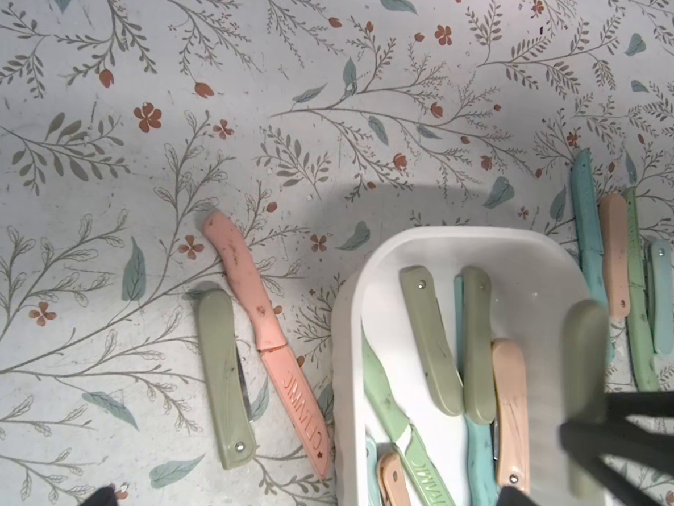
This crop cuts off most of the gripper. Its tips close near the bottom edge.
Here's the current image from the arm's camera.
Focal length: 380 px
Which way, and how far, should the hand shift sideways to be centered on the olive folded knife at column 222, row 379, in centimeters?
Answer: Left 4.8 cm.
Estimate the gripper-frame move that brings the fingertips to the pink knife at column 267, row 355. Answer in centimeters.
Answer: Left 2.3 cm, down 5.5 cm and forward 13.2 cm.
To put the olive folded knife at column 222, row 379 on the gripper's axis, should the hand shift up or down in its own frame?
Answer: Down.
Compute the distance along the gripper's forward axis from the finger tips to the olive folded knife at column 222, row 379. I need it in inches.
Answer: Roughly 4.5 in.
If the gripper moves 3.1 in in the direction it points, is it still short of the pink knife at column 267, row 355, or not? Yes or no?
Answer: Yes.
